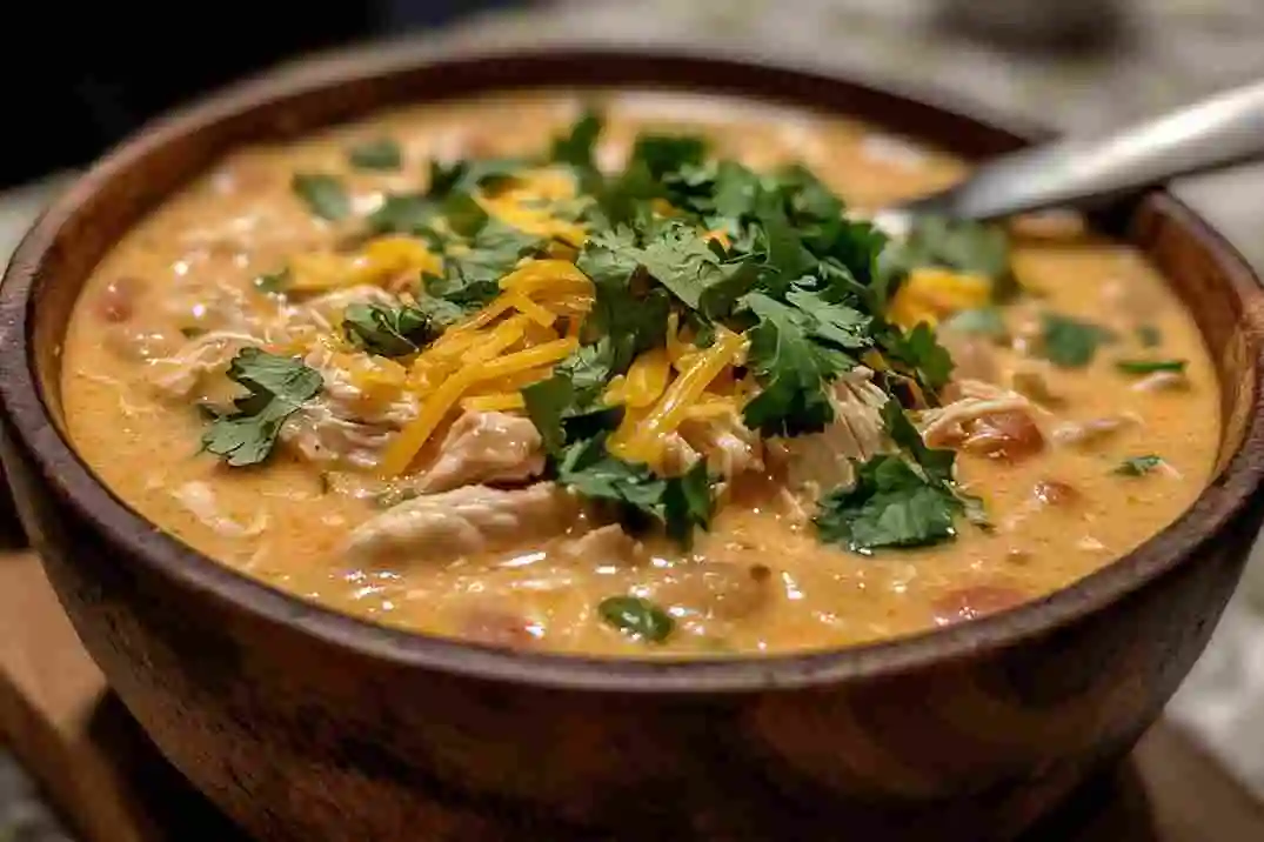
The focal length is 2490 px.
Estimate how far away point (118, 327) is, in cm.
37.5
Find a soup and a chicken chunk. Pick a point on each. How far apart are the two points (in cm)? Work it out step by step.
Soup: pixel (629, 385), depth ≈ 33.7 cm
Chicken chunk: pixel (461, 523), depth ≈ 32.6 cm
Difference in the image plane ≈ 2.9 cm
Depth difference = 33.7 - 32.6 = 1.1 cm
Total distance = √(difference in the image plane² + depth difference²) = √(2.9² + 1.1²) = 3.1 cm
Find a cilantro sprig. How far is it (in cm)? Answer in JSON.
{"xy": [259, 405], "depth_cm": 35.0}
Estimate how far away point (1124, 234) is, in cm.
41.9
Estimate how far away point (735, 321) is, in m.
0.348
